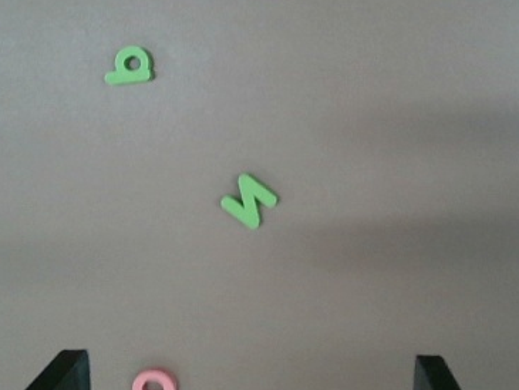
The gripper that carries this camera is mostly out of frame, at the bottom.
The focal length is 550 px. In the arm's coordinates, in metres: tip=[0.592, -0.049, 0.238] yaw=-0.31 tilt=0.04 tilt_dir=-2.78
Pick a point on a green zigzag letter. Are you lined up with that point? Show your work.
Green zigzag letter: at (252, 191)
Spot straight below the gripper: (284, 220)
Offset right in the image ≈ -0.022 m
Offset up in the image ≈ 0.023 m
Image right, in the arm's axes = (cos(yaw), sin(yaw)) = (cos(-0.31), sin(-0.31)) = (0.952, -0.305)
Image up, in the arm's axes = (-sin(yaw), cos(yaw)) = (0.305, 0.952)
Move = offset right × image right + offset up × image up = -0.022 × (0.952, -0.305) + 0.023 × (0.305, 0.952) = (-0.014, 0.029) m
Goal = tip + move = (0.592, -0.049) + (-0.014, 0.029) = (0.578, -0.020) m
Distance to move = √((-0.014)² + 0.029²) = 0.032 m
Lined up (within 0.02 m)? 0.032 ≥ 0.02, so no
